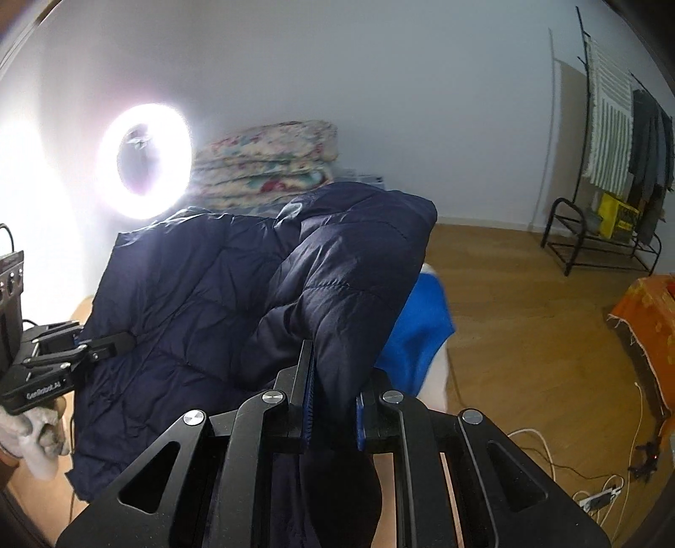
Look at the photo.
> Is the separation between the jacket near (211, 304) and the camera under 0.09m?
no
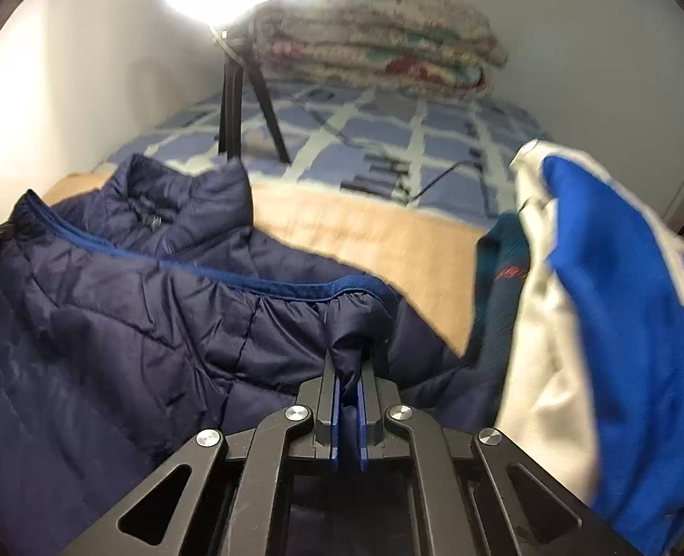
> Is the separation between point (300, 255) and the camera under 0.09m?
no
